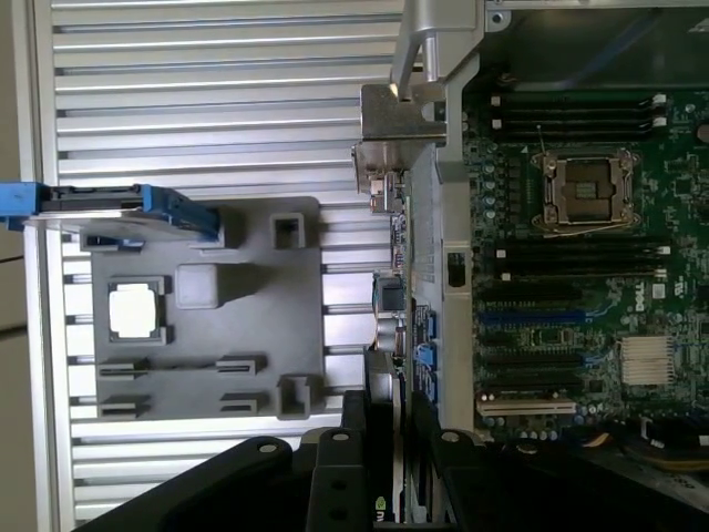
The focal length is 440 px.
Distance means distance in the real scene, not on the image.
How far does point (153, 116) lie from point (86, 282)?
17.1 centimetres

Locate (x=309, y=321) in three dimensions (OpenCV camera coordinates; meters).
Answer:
(-0.043, 0.049, 0.417)

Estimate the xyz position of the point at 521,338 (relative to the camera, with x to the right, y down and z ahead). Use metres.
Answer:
(0.153, 0.062, 0.401)

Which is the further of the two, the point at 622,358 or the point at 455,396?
the point at 622,358

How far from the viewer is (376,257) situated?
0.42 metres

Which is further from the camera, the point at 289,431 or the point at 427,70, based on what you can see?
the point at 289,431

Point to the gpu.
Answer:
(399, 132)

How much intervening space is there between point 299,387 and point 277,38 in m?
0.33

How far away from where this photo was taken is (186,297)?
10.92 inches

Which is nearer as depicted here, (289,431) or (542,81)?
(542,81)

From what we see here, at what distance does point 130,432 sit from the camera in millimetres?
422

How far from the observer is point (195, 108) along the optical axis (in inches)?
16.46

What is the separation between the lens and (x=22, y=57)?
0.41 meters

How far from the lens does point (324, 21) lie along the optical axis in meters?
0.42

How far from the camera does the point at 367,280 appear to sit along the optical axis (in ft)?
1.38

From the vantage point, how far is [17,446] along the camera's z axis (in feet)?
3.86

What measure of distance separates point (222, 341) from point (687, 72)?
0.47 metres

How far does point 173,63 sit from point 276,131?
0.12 meters
